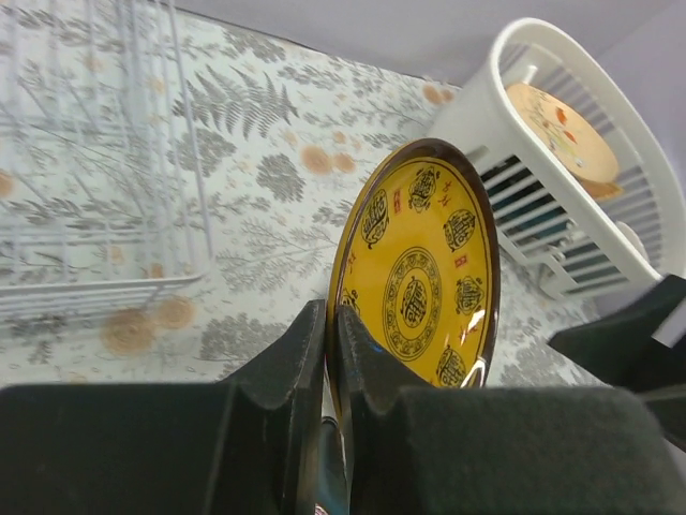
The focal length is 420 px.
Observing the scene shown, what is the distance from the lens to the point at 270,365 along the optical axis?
0.09 metres

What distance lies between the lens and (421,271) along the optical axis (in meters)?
0.21

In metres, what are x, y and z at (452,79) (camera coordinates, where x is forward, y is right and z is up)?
(0.733, 0.207, 0.318)

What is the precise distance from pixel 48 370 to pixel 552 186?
0.54 metres

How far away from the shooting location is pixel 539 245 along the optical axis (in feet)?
1.90

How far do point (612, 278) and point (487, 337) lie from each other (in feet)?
1.36

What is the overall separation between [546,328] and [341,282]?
23.01 inches

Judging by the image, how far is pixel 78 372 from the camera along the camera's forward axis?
320mm

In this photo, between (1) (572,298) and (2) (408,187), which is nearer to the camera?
(2) (408,187)

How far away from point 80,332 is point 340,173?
1.083ft

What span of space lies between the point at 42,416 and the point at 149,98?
46.7 centimetres

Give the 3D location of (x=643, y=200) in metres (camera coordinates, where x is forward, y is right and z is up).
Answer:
(0.682, 0.508, 0.101)

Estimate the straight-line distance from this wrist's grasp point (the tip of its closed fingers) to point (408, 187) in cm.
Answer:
7.4

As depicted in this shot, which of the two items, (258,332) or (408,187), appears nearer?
(408,187)

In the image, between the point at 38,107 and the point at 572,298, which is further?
the point at 572,298

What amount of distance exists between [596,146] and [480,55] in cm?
24.0

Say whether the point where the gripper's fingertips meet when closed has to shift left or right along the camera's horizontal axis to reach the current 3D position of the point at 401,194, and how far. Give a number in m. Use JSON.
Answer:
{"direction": "right", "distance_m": 0.031}

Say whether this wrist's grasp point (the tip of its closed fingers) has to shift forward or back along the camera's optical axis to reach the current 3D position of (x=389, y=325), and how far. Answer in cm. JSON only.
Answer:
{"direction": "forward", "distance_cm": 3.9}

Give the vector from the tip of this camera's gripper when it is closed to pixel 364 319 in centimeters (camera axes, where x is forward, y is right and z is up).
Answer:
(2.4, 1.4, -0.6)

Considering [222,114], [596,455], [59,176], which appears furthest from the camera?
[222,114]

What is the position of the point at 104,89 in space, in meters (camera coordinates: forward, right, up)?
(0.408, -0.225, 0.168)

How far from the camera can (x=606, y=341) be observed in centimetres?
31.7

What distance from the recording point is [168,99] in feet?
1.44

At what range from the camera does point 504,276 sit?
0.62 metres

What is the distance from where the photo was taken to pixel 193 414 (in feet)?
0.11

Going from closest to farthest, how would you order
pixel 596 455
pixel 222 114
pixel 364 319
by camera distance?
pixel 596 455, pixel 364 319, pixel 222 114

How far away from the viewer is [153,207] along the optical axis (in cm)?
39.3
